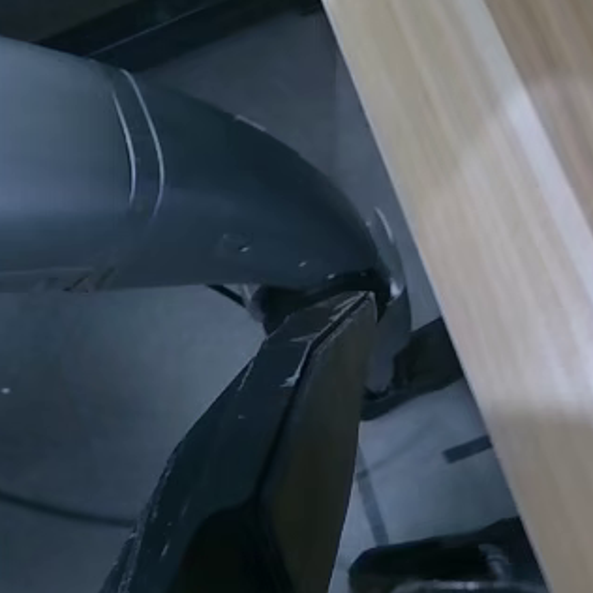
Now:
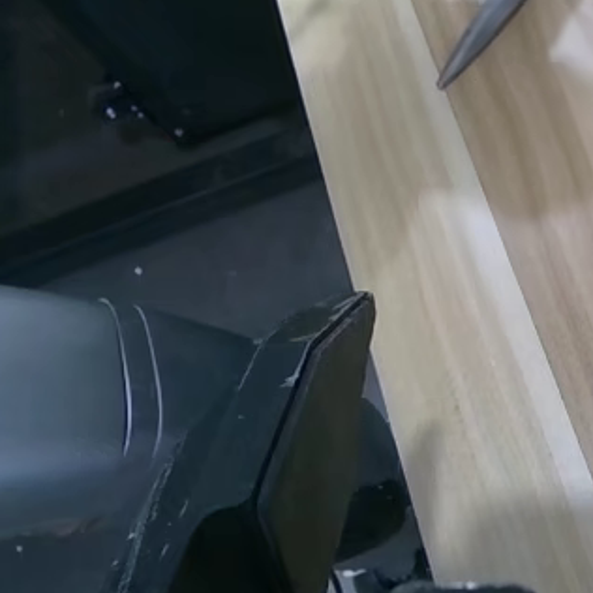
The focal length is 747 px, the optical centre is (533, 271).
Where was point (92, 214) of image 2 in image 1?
hidden
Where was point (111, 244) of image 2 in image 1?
hidden
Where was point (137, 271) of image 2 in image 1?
hidden
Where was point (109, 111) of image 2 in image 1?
out of view
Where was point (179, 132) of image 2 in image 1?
out of view
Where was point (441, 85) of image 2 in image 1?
out of view
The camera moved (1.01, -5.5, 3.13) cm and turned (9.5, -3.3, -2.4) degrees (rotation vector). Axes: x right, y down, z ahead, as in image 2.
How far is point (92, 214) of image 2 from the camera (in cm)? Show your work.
Same point in image 1: hidden, so can't triangulate
Estimated depth: about 97.8 cm
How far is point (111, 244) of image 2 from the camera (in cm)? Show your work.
Same point in image 1: hidden, so can't triangulate
Estimated depth: about 98.7 cm
